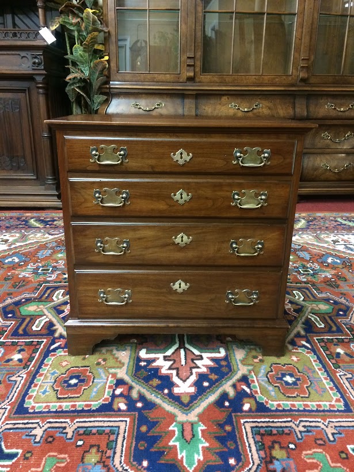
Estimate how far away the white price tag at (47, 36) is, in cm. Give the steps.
Edges: (41, 27), (53, 42)
Real span ≈ 14.2 cm
Span in pixels = √((53 - 41)² + (42 - 27)²) = 19 px
Focal length ≈ 380 px
Distance from the camera = focal length · real span / span in pixels = 380 · 14.2 / 19 = 284.0 cm
